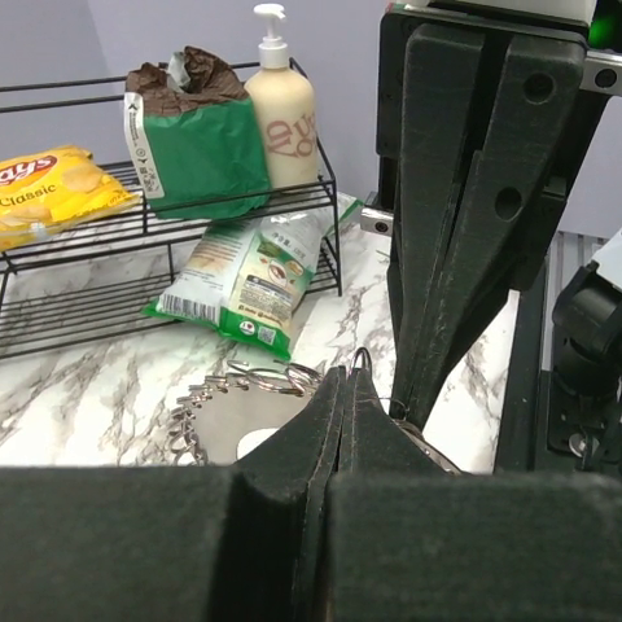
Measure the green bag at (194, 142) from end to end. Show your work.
Real size ≈ 13.8 cm
Edges: (179, 81), (214, 218)
Size in pixels = √((214 - 179)² + (218 - 81)²) = 141 px
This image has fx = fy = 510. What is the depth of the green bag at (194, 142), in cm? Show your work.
Depth = focal length × real size / size in pixels = 510 × 13.8 / 141 = 49.9 cm
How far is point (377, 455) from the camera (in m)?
0.085
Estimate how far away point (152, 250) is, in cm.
75.5
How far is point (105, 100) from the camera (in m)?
0.609
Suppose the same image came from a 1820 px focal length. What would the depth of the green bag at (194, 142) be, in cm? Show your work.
Depth = focal length × real size / size in pixels = 1820 × 13.8 / 141 = 178.1 cm
